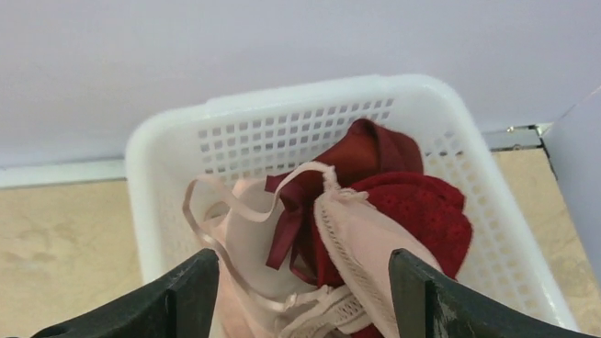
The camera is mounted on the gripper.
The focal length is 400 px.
<question>how far is the white basket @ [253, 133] in front of gripper along the direction its pointing
Report lengths in millimetres. Number only.</question>
<answer>164</answer>
<question>Determine the left-right offset of the white basket from the fingertips. Report lengths in millimetres. Number only. Use signs: + is right.</question>
<answer>-41</answer>
